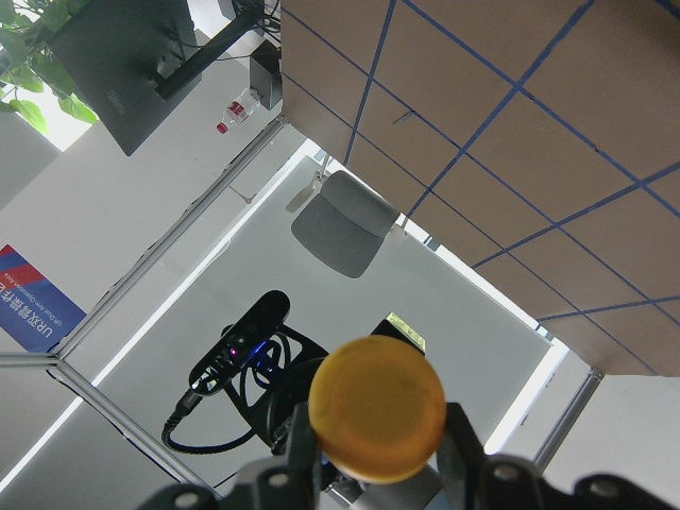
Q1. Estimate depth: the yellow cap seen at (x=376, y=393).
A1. Looks like 152 mm.

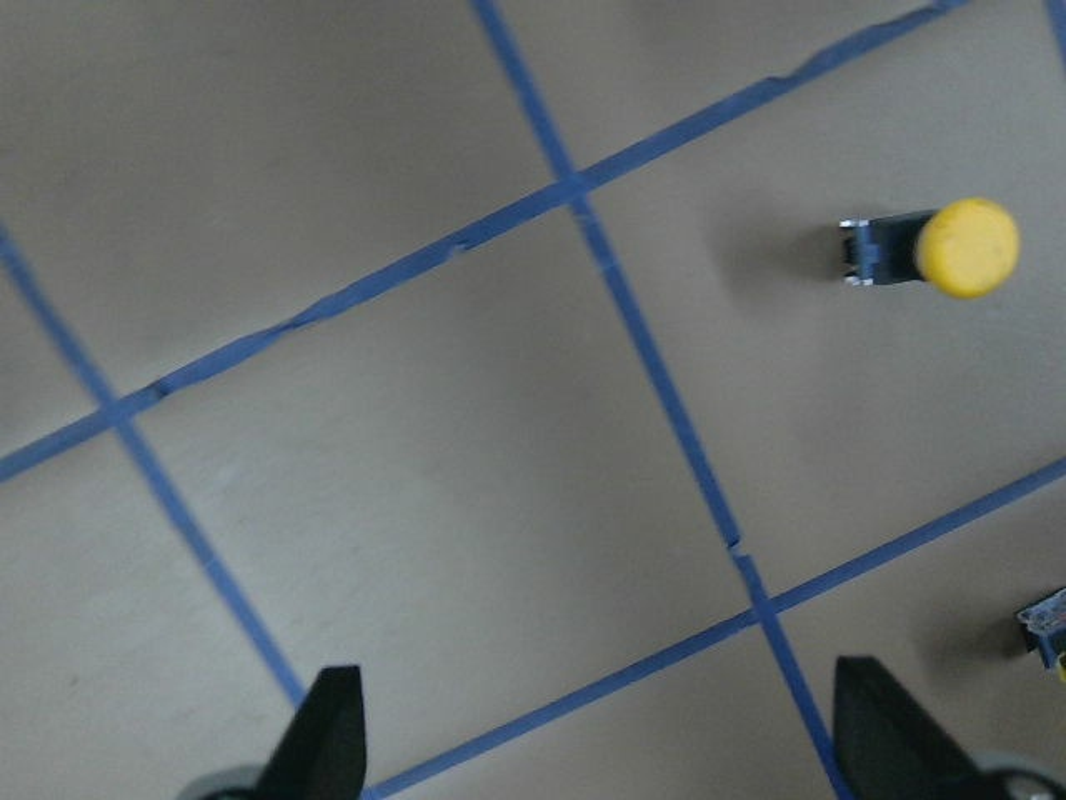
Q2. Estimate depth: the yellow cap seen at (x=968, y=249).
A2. Looks like 335 mm.

